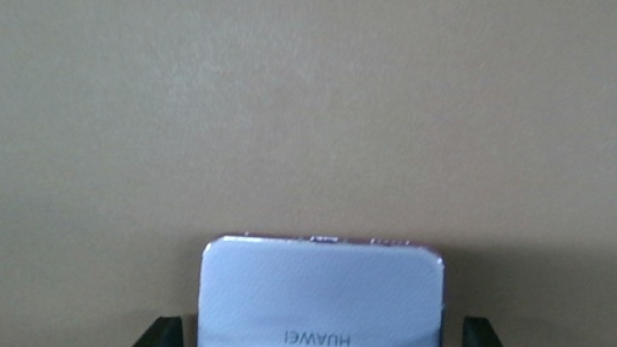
Input: How far are you from the pale phone at pixel (315,346)? Measure from the fingertips.
Output: Around 3.0 cm to the pale phone at pixel (315,346).
